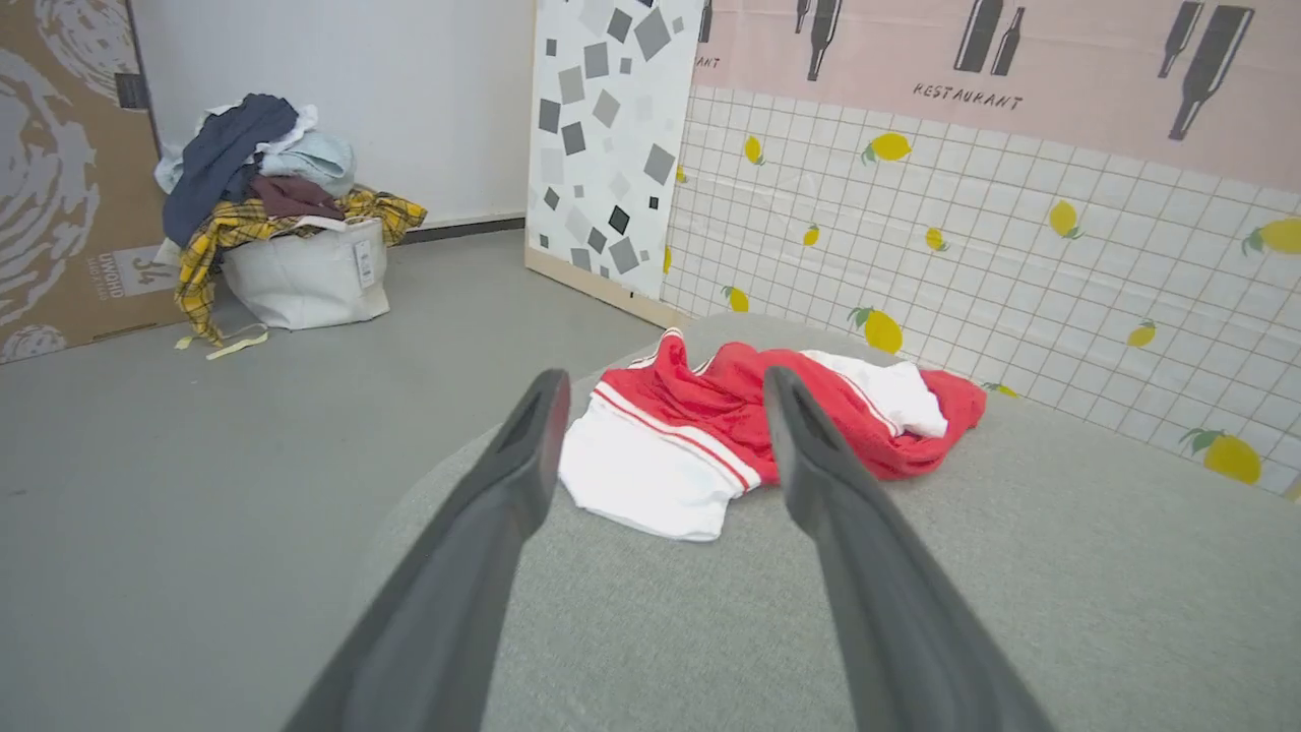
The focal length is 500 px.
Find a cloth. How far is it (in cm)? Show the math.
Position in the image: (255, 123)
Opposite edges: (162, 220), (274, 96)
Size in the image = sqrt((274 - 162)^2 + (220 - 96)^2) = 167 px
Real size: about 34.3 cm
Depth = focal length * real size / size in the image = 500 * 34.3 / 167 = 102.7 cm
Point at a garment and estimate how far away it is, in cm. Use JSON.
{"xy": [291, 196], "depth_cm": 101.6}
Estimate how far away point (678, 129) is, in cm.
118.2
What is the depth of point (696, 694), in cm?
22.8
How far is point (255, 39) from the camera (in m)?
1.208
